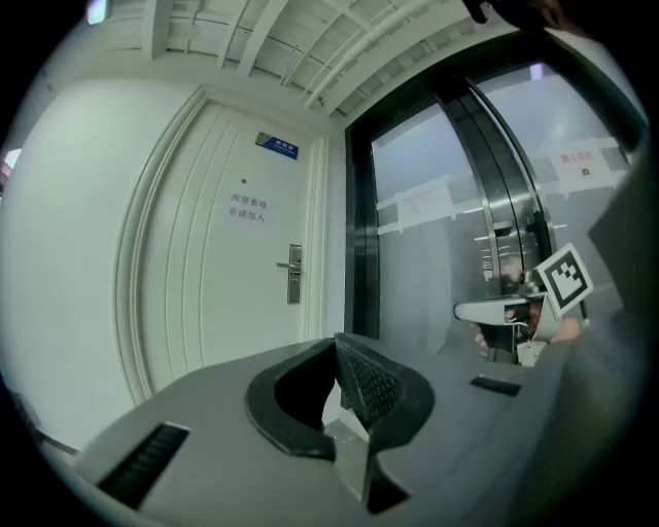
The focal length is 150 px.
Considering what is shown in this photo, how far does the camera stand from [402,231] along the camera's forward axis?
0.911m

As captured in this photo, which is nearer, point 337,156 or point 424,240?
point 424,240

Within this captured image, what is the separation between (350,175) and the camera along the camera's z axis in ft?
3.798

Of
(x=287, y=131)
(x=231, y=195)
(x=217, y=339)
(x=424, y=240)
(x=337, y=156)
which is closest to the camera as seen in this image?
(x=217, y=339)

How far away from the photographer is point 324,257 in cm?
93.9

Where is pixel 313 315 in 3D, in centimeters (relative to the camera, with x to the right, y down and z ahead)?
(-10.6, 30.6, 85.6)

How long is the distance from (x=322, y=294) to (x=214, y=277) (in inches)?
22.72

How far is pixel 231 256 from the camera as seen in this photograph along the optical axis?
2.182ft

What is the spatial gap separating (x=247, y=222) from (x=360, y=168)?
1031 millimetres

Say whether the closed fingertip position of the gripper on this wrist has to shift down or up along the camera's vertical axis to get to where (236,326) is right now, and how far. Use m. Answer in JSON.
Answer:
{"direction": "down", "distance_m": 0.256}

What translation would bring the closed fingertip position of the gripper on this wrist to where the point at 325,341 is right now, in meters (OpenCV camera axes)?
(-0.012, 0.001, -0.011)

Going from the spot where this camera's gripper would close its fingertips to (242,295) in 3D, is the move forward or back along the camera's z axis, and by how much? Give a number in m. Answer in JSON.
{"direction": "forward", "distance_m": 0.569}

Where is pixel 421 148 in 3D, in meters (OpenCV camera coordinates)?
(0.598, -0.760, 0.815)

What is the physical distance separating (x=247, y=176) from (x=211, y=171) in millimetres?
196

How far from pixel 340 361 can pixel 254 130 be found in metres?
1.245

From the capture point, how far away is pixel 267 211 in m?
0.798

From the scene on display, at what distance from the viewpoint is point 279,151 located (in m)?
0.866

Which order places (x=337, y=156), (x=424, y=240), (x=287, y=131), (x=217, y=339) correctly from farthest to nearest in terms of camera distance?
(x=337, y=156) → (x=287, y=131) → (x=424, y=240) → (x=217, y=339)

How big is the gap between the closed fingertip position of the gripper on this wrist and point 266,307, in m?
0.744

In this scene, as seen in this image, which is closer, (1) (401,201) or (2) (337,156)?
(1) (401,201)

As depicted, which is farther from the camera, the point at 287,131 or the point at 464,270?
the point at 287,131

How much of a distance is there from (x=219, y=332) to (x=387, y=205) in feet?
4.048

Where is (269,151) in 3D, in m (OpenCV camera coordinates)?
(-0.398, -0.701, 0.822)

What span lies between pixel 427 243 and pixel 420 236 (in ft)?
0.205

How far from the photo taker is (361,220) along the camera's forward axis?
111.9cm

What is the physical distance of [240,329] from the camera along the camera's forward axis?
0.649 meters

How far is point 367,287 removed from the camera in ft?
3.451
